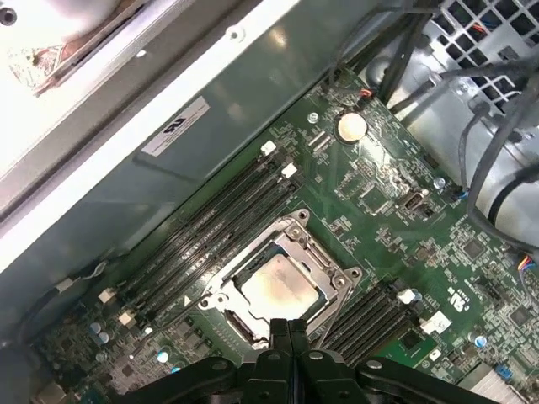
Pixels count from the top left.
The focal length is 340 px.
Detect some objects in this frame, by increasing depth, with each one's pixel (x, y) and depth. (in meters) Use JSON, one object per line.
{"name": "black cable", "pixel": [530, 95], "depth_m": 0.166}
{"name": "black cable", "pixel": [28, 318], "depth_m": 0.184}
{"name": "black memory slot", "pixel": [376, 314], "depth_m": 0.232}
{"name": "black memory slot", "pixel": [361, 353], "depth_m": 0.232}
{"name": "black memory slot", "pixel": [262, 192], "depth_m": 0.235}
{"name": "black memory slot", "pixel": [205, 212], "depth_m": 0.236}
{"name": "green motherboard", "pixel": [377, 204], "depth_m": 0.237}
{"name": "black memory slot", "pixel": [168, 267], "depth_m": 0.237}
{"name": "black cable", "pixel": [187, 309], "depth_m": 0.238}
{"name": "black cable", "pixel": [530, 174], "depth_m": 0.242}
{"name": "black cable", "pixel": [394, 73], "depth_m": 0.245}
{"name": "black cable", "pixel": [482, 110], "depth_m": 0.247}
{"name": "black cable", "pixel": [427, 86], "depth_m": 0.251}

